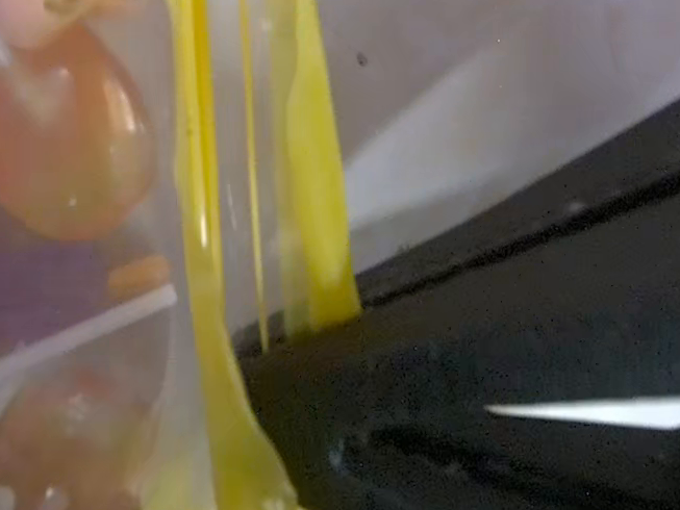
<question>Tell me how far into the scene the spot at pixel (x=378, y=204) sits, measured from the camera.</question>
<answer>11.1cm.</answer>
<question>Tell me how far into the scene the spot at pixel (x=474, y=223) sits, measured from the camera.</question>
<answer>9.0cm.</answer>
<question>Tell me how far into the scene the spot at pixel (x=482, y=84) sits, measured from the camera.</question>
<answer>11.3cm.</answer>
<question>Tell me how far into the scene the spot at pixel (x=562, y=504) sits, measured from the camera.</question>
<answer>9.2cm.</answer>
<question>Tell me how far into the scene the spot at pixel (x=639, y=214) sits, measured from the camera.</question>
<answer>7.7cm.</answer>
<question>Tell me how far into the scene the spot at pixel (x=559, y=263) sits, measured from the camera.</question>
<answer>7.6cm.</answer>
